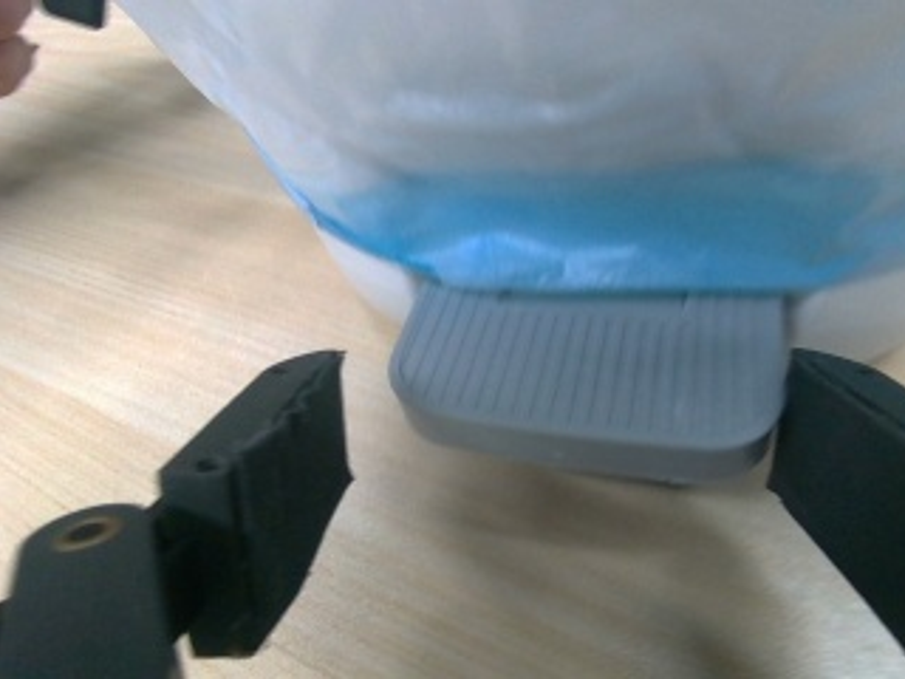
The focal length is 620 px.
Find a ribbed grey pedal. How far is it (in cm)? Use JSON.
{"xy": [600, 386], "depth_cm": 9.1}
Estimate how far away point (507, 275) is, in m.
0.112
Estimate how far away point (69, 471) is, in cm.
14.2
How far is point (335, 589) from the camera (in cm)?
11.9
